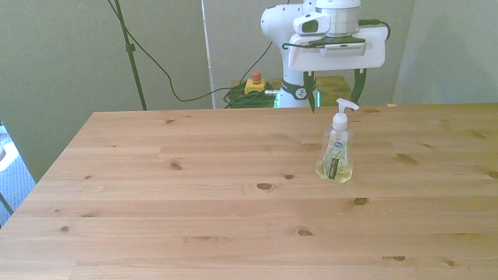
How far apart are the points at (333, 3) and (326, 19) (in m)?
0.031
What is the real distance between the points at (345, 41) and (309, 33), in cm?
7.4
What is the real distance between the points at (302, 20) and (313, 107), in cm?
18.6
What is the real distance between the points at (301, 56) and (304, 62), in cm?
1.3
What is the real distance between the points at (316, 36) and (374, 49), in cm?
12.4
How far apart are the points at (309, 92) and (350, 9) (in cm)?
18.6
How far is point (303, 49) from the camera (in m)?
0.709
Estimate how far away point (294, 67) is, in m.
0.722
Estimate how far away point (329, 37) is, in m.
0.689
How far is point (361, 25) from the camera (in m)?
0.694
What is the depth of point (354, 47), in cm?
70.4
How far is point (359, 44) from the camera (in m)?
0.702
